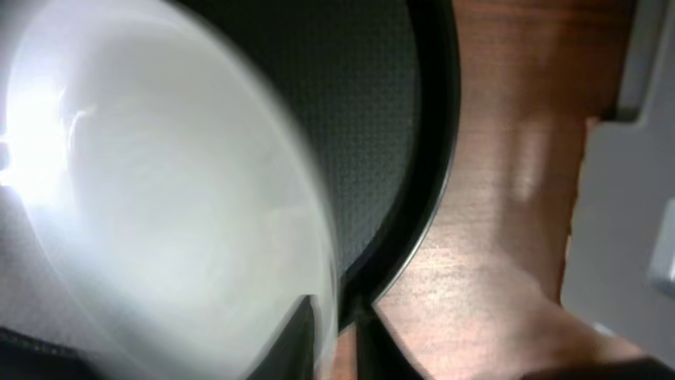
Give the range difference of the point at [496, 299] relative to the point at [396, 219]. Measure in millimeters. 49
Compare the depth of the point at [559, 186] and the point at [653, 19]; which is closer to the camera? point at [653, 19]
At what distance from the camera does the point at [98, 25] appear (millimeters)? 167
Please report the distance between the lens and the point at [497, 296]. Measure in millimeters. 283
Camera distance of the point at [203, 112] (millimeters)? 187
How far from the point at [98, 25] is the point at [559, 186] (millimeters)? 309
